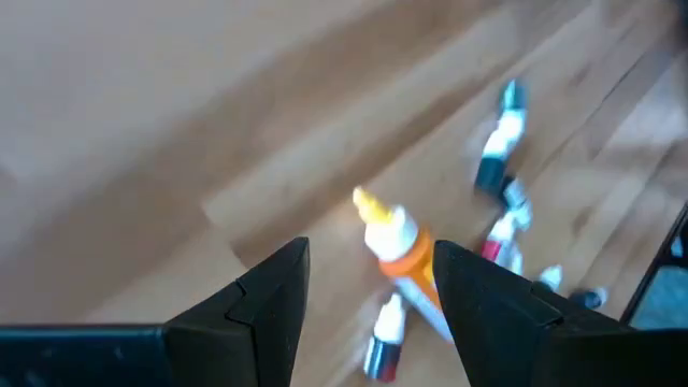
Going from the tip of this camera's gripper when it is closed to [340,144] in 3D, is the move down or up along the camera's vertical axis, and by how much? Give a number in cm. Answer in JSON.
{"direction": "up", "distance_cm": 4.9}

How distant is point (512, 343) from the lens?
6.8 centimetres

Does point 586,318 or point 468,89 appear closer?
point 586,318

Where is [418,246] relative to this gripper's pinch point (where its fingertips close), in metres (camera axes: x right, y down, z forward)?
(0.030, 0.009, 0.083)

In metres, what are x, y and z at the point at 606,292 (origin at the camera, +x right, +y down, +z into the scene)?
(0.277, 0.103, 0.365)

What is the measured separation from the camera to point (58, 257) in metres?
0.14

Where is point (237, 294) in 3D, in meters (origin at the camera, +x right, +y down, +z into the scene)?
(-0.022, 0.019, 0.068)

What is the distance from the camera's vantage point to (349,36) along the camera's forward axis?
0.20 m

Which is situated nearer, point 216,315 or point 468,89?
point 216,315

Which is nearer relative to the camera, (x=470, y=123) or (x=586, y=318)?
(x=586, y=318)

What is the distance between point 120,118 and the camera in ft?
0.48

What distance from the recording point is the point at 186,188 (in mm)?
161

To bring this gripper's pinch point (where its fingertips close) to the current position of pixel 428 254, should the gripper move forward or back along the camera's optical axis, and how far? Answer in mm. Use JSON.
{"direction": "forward", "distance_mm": 85}

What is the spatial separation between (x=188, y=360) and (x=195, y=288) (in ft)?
0.47

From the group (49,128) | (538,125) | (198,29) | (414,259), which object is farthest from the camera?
(538,125)

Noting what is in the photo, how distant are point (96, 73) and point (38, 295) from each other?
9.1 cm

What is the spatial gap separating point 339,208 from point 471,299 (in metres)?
0.12

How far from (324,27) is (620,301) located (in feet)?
1.40

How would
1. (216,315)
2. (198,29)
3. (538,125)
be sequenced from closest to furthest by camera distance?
1. (216,315)
2. (198,29)
3. (538,125)

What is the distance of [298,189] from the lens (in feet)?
0.62

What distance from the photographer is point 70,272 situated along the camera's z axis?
0.14 m

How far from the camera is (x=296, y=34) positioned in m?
0.18

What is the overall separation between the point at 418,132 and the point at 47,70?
189 mm

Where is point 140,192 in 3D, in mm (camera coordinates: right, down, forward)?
(-90, -1, 151)

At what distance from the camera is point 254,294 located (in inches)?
2.70

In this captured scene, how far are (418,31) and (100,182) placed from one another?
0.20 m

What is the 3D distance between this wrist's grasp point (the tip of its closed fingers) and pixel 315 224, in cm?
8.9
